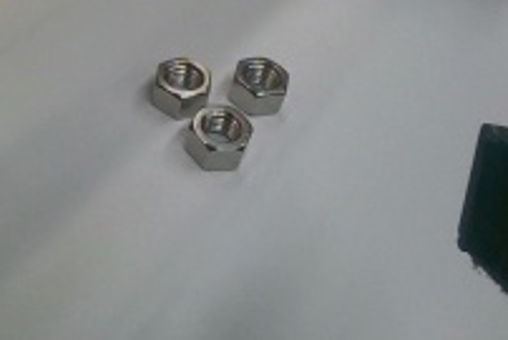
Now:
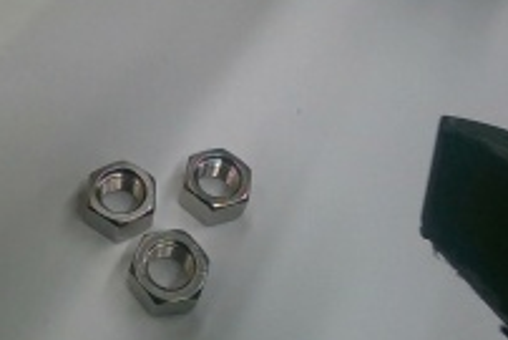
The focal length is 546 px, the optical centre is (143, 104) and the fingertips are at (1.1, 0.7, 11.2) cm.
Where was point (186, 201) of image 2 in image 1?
[234, 93]
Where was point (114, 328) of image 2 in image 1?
[169, 180]
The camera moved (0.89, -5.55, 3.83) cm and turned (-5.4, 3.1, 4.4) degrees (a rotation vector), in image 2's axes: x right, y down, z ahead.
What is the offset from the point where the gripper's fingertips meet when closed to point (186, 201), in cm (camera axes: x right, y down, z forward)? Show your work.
Same point in image 1: (234, 93)
Lens distortion: small
Corrected for the turn = (234, 93) rotated by (5.4, -3.1, -4.4) degrees = (201, 36)
Disparity in y = 36 − 201 = -165 px
Pixels from centre = 36 − 104 = -68 px
Depth = (focal length × move down − pixels from centre × move ahead) ÷ disparity = (546 × (-5.55) − (-68) × 3.83) ÷ (-165) = (-3030.3 − (-260.44)) ÷ (-165) = -2769.86 ÷ (-165) = 16.8 cm
Right of the camera = (x − centre x) × depth ÷ focal length = (186 − 143) × 16.8 ÷ 546 = 1.3 cm
Down from the camera = (y − centre y) × depth ÷ focal length = (201 − 104) × 16.8 ÷ 546 = 3.0 cm
From the fingertips = (right, down, depth) − fingertips = (1.3, 3.0, 16.8) − (1.1, 0.7, 11.2) = (0.2, 2.3, 5.6) cm
Would closing now pinch that exact spot? no
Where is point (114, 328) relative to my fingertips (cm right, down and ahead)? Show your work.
Same point in image 1: (169, 180)
Lens distortion: small
Corrected for the turn = (169, 180) rotated by (5.4, -3.1, -4.4) degrees = (143, 127)
Disparity in y = 127 − 328 = -201 px
Pixels from centre = 127 − 104 = 23 px
Depth = (focal length × move down − pixels from centre × move ahead) ÷ disparity = (546 × (-5.55) − 23 × 3.83) ÷ (-201) = (-3030.3 − 88.09) ÷ (-201) = -3118.39 ÷ (-201) = 15.5 cm
Right of the camera = (x − centre x) × depth ÷ focal length = (114 − 143) × 15.5 ÷ 546 = -0.8 cm
Down from the camera = (y − centre y) × depth ÷ focal length = (328 − 104) × 15.5 ÷ 546 = 6.4 cm
From the fingertips = (right, down, depth) − fingertips = (-0.8, 6.4, 15.5) − (1.1, 0.7, 11.2) = (-1.9, 5.7, 4.3) cm
Would closing now pinch that exact spot? no
